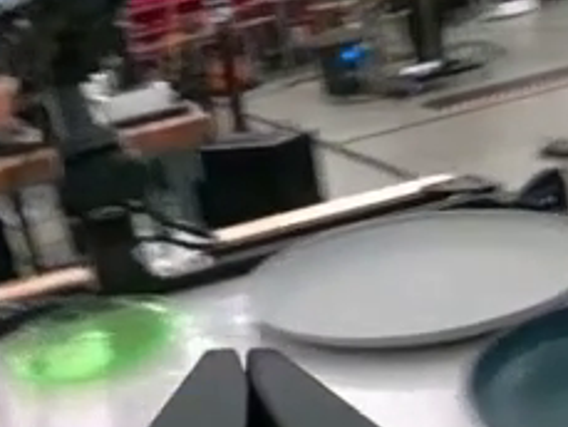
**How far from the camera would you say point [226, 299] is?**
about 736 millimetres

**I want to know how far point [410, 232] is from the camera.**
about 754 millimetres

**Okay, point [529, 13] versus point [492, 251]: which one's closer to the camera?**
point [492, 251]

**Taking point [246, 207] as the closer one, how much farther is point [336, 43]?**
about 2915 millimetres

**How much distance separates the camera from point [90, 167]?**
about 708 millimetres

